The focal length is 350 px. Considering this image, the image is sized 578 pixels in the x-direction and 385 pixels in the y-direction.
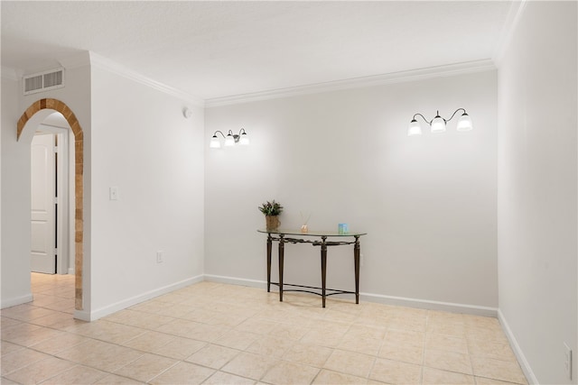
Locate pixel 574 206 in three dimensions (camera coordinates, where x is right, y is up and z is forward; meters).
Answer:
(1.26, -0.06, 1.53)

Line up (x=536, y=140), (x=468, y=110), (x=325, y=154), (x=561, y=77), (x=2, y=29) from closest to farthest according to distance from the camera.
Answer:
(x=561, y=77), (x=536, y=140), (x=2, y=29), (x=468, y=110), (x=325, y=154)

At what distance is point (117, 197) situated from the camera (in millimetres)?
3539

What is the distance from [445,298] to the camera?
360cm

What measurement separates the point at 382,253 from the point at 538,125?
2.16 meters

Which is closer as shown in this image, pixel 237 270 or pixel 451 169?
pixel 451 169

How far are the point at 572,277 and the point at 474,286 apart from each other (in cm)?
209

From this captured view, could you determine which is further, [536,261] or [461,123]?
[461,123]

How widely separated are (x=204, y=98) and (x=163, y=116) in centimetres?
80

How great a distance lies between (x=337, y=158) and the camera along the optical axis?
13.4 feet

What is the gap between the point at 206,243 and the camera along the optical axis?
191 inches

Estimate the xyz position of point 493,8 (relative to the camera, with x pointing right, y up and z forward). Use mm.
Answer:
(1455, 1310, 2467)

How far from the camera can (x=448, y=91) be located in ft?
11.8

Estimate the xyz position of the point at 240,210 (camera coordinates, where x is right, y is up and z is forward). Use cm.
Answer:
(-64, -24, 461)

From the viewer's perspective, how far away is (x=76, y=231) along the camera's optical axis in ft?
10.9

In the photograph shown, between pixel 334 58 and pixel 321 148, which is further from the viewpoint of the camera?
pixel 321 148

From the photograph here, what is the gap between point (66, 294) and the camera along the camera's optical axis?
13.7 ft

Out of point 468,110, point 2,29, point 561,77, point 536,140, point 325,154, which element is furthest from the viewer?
point 325,154

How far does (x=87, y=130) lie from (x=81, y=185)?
1.73 ft

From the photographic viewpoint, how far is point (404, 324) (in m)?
3.25

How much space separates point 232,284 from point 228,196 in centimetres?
119

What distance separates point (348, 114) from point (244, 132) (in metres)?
1.40

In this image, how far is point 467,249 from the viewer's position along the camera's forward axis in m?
3.51
